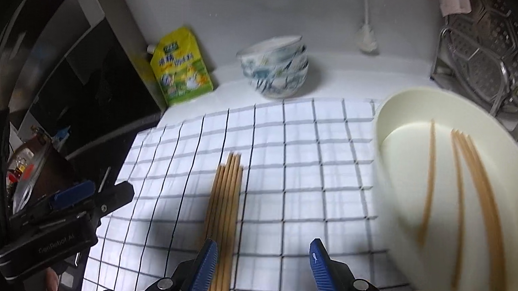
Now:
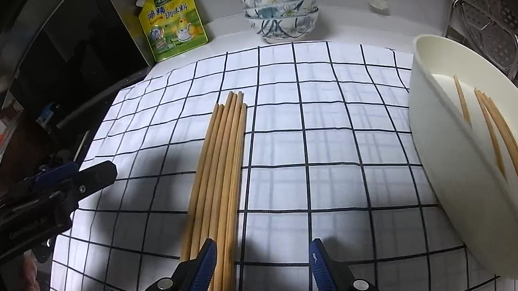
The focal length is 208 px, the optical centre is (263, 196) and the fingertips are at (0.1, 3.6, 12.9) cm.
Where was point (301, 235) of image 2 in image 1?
[275, 272]
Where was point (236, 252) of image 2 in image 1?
[230, 281]
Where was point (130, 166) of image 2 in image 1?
[152, 210]
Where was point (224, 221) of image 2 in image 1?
[223, 260]
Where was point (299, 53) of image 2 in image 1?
[288, 113]
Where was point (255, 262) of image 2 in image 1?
[243, 289]
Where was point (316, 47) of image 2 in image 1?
[303, 107]
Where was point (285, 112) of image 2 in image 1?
[272, 174]
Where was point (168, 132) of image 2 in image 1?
[182, 184]
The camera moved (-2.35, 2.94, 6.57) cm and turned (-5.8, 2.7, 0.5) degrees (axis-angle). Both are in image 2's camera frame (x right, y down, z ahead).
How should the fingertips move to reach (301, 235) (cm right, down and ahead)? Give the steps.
Match in image 1: (275, 272)
Lens distortion: small
With the camera's turn undone = (275, 272) rotated by (5.8, -2.7, -0.5) degrees = (266, 249)
Shift in x = 266 - 301 = -35 px
Pixels from centre = 266 - 263 = 3 px
Depth = (focal length × move right - pixels from centre × move ahead) / shift = (208 × (-2.35) - 3 × 6.57) / (-35) = (-488.8 - 19.71) / (-35) = -508.51 / (-35) = 14.5 cm
Right of the camera = (x - centre x) × depth / focal length = (301 - 263) × 14.5 / 208 = 2.6 cm
Down from the camera = (y - centre y) × depth / focal length = (235 - 196) × 14.5 / 208 = 2.7 cm
From the fingertips = (right, down, depth) - fingertips = (2.6, 2.7, 14.5) - (0.1, 3.6, 12.9) = (2.5, -0.9, 1.6) cm
Is that point where the fingertips would close? no
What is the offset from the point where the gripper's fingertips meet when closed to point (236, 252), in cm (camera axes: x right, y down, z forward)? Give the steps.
Match in image 1: (230, 281)
Lens distortion: too large to triangulate
Estimated depth ≈ 14.3 cm
Right of the camera ≈ -1.9 cm
Down from the camera ≈ 4.0 cm
From the fingertips = (right, down, depth) - fingertips = (-1.9, 4.0, 14.3) - (0.1, 3.6, 12.9) = (-2.0, 0.4, 1.4) cm
Is that point where the fingertips would close? maybe
